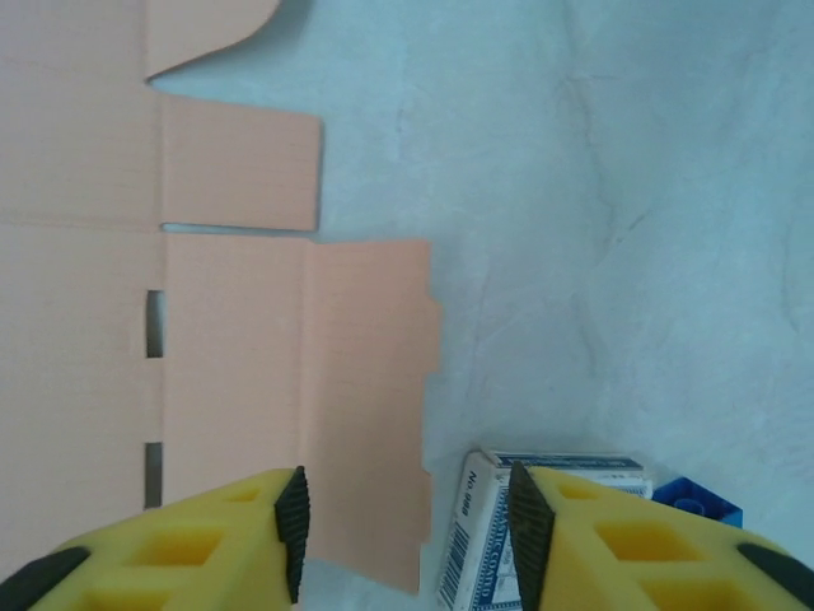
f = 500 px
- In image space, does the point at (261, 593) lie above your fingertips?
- No.
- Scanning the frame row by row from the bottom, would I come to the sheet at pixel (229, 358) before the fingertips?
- No.
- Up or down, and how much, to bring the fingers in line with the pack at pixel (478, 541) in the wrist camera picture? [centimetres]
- 9.3 cm down.
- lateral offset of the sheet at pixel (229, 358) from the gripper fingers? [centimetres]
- 5.7 cm to the left.
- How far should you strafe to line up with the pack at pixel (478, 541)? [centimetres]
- 2.8 cm to the right.
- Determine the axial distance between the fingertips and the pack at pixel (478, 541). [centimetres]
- 6.5 cm.
